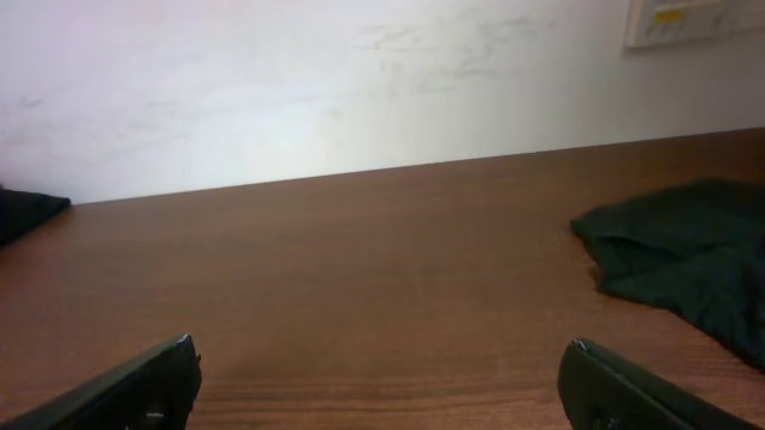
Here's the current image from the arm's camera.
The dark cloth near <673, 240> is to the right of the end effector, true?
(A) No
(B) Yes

(B) Yes

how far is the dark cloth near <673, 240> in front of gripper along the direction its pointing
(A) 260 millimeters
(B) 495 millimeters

(A) 260 millimeters

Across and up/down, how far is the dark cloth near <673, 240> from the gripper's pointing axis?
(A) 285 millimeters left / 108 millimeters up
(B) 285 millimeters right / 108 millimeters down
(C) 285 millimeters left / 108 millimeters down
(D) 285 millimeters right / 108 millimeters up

(B) 285 millimeters right / 108 millimeters down

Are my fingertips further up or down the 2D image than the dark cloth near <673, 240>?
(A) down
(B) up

(A) down

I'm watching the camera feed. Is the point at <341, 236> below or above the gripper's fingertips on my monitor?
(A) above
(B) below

(A) above

